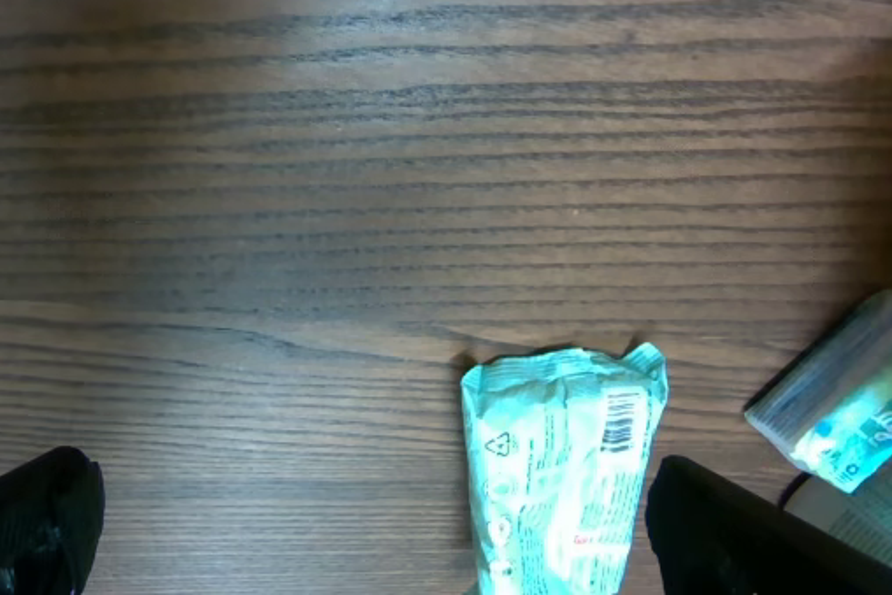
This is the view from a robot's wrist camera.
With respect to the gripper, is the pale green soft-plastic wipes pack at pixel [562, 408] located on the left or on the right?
For the pale green soft-plastic wipes pack at pixel [562, 408], it's right.
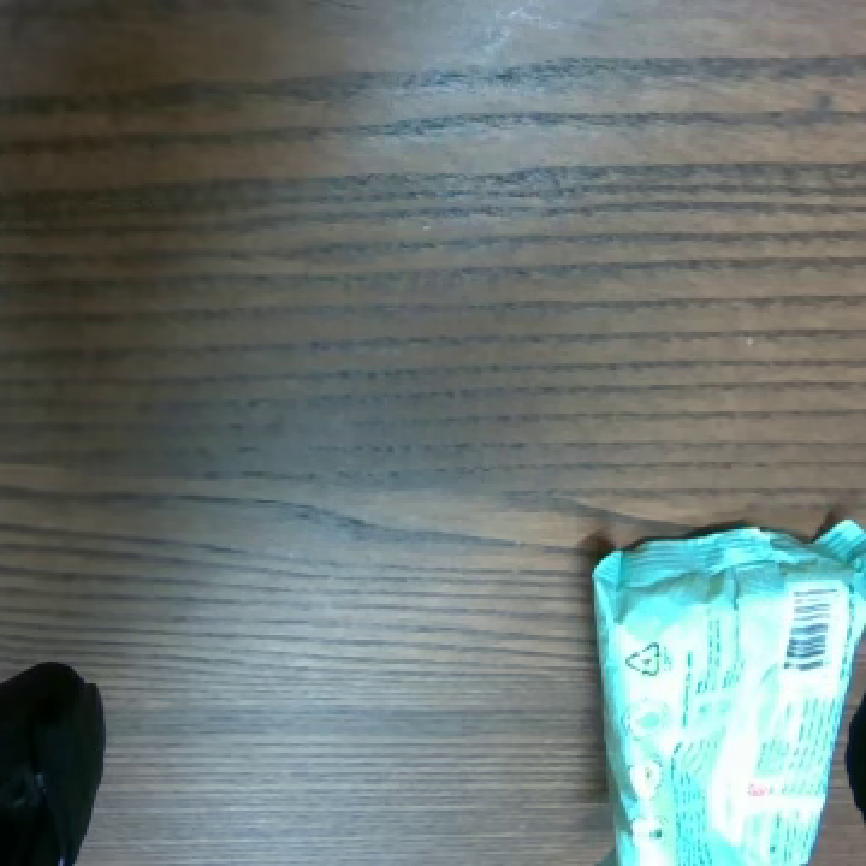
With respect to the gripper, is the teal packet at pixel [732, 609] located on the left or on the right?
For the teal packet at pixel [732, 609], it's right.
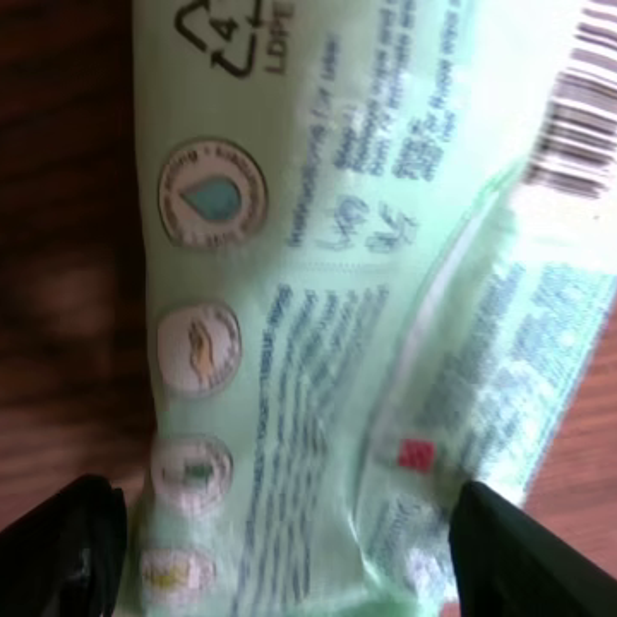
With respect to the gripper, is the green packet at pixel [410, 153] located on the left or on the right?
For the green packet at pixel [410, 153], it's right.
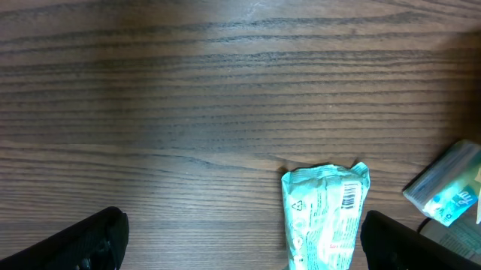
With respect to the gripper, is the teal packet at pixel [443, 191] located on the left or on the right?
For the teal packet at pixel [443, 191], it's right.
